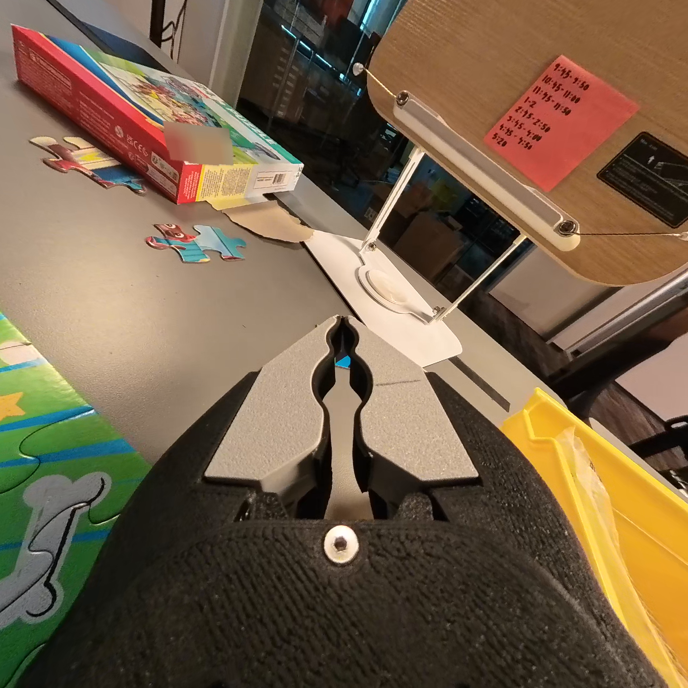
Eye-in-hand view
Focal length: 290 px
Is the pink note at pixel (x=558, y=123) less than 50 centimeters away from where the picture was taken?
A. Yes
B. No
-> A. Yes
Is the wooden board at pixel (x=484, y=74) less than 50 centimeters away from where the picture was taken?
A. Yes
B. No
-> A. Yes
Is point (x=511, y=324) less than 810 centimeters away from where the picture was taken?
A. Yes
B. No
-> A. Yes
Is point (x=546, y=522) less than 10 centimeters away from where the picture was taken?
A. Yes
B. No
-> A. Yes
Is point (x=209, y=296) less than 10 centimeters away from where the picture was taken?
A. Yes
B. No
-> B. No
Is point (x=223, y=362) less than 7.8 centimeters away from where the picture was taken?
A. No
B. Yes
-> A. No
